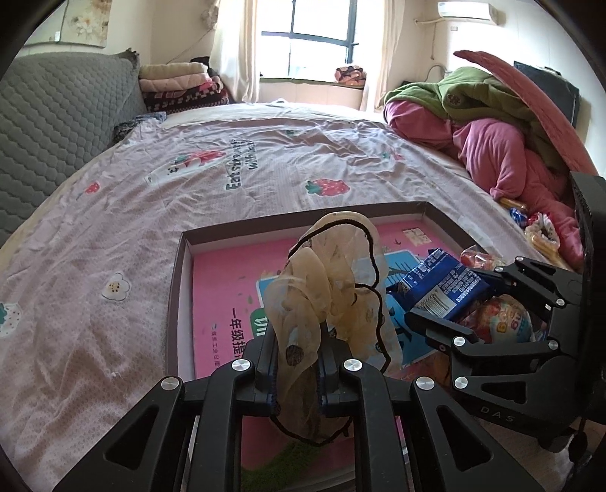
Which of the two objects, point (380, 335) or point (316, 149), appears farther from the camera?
point (316, 149)

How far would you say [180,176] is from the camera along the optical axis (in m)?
0.344

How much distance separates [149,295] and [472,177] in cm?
79.1

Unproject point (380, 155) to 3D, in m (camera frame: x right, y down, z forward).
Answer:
(0.190, -0.245, 0.488)

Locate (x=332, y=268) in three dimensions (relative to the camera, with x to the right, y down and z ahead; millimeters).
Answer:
(14, 4, 99)

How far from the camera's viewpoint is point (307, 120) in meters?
0.663

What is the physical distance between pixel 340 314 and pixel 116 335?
0.581 feet

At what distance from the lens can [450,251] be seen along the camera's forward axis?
0.241 m

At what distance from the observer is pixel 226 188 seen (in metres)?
0.326

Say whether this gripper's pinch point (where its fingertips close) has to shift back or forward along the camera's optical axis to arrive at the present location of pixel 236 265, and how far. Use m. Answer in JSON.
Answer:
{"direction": "forward", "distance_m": 0.083}

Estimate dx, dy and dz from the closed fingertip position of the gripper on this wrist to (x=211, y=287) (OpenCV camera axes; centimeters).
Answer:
(-7.7, -1.1, 6.3)

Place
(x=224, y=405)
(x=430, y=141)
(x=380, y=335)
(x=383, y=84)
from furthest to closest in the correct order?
(x=383, y=84) → (x=430, y=141) → (x=380, y=335) → (x=224, y=405)

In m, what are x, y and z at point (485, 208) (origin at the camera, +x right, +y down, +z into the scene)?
(0.366, -0.101, 0.344)

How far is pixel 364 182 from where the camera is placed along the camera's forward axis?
0.381 m

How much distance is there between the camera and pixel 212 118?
33.11 inches

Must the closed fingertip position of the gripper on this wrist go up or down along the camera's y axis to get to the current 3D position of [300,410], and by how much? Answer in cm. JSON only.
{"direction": "down", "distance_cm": 3.2}

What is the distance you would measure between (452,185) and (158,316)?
0.555 meters

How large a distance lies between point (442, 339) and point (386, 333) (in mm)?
43

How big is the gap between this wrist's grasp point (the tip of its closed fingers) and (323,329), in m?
0.042

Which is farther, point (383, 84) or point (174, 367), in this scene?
point (383, 84)

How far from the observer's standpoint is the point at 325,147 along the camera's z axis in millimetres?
493

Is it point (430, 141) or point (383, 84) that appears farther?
point (383, 84)

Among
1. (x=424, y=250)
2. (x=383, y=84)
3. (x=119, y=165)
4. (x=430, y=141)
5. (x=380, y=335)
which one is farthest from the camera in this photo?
(x=383, y=84)

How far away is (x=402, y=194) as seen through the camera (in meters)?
0.359

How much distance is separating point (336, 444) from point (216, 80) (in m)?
2.145

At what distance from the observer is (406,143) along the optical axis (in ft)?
1.863

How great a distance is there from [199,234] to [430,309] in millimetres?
208
